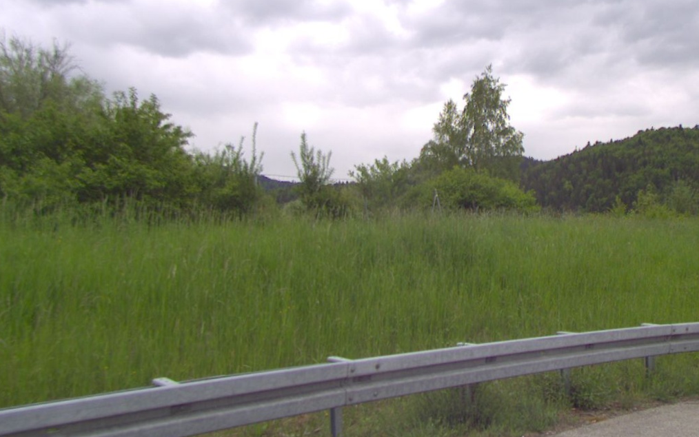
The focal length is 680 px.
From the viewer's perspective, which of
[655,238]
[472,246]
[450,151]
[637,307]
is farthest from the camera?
[450,151]

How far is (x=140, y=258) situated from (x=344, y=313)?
2375 mm

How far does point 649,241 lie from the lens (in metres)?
15.5

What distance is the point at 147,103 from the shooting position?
552 inches

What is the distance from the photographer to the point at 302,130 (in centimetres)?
1797

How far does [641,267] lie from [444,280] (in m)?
5.43

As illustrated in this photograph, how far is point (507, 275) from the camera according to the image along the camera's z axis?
10420 mm

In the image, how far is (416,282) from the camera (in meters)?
9.52

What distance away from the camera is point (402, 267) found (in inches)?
385

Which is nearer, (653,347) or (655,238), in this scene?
(653,347)

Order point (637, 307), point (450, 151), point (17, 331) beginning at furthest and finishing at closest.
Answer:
point (450, 151) > point (637, 307) > point (17, 331)

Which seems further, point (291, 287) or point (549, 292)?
point (549, 292)

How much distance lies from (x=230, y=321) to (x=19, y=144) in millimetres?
7749

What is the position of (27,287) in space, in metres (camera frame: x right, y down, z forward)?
(-3.19, 0.66, 7.07)

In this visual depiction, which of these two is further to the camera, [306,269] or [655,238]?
[655,238]

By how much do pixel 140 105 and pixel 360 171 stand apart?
697 cm

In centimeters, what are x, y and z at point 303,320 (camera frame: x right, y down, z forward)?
(-53, 117, 813)

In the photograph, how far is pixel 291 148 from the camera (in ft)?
56.4

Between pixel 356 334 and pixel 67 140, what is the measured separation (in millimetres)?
7988

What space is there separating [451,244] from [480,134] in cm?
3367

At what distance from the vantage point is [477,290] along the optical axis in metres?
9.97

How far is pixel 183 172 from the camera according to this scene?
48.1 ft

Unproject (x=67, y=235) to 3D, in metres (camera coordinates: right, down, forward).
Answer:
(-3.55, 0.22, 8.96)
